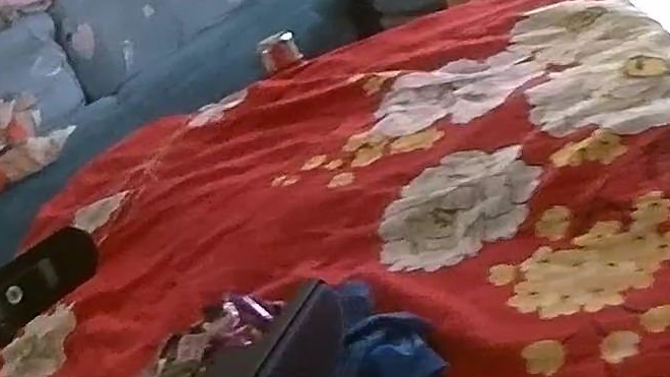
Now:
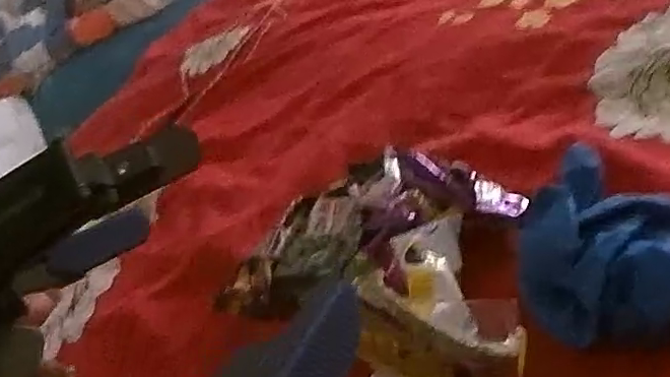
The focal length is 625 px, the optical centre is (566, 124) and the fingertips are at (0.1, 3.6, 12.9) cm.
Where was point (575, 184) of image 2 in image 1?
[348, 310]
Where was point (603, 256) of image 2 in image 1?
[359, 357]
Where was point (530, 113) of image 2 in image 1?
[334, 258]
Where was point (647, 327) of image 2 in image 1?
out of view
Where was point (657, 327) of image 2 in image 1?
out of view
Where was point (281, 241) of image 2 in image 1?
[159, 368]
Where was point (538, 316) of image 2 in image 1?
out of view
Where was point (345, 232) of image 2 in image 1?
[203, 357]
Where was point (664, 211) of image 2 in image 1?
[401, 323]
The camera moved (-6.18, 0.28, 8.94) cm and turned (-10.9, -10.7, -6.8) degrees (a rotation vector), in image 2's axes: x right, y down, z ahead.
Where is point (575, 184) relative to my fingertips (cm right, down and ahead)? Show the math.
Same point in image 1: (348, 310)
Lens distortion: too large to triangulate
Depth by eye ≈ 22.5 cm
Right of the camera = (x - centre x) · depth / focal length = (575 - 566) · 22.5 / 625 = 0.3 cm
Down from the camera = (y - centre y) · depth / focal length = (184 - 124) · 22.5 / 625 = 2.2 cm
From the fingertips = (right, down, depth) - fingertips = (0.3, 2.2, 22.5) - (0.1, 3.6, 12.9) = (0.2, -1.4, 9.6) cm
Between the fingers? no
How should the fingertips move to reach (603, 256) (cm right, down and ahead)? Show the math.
Same point in image 1: (359, 357)
Lens distortion: too large to triangulate
Depth by eye ≈ 18.4 cm
Right of the camera = (x - centre x) · depth / focal length = (603 - 566) · 18.4 / 625 = 1.1 cm
Down from the camera = (y - centre y) · depth / focal length = (256 - 124) · 18.4 / 625 = 3.9 cm
From the fingertips = (right, down, depth) - fingertips = (1.1, 3.9, 18.4) - (0.1, 3.6, 12.9) = (1.0, 0.3, 5.5) cm
Between the fingers? no
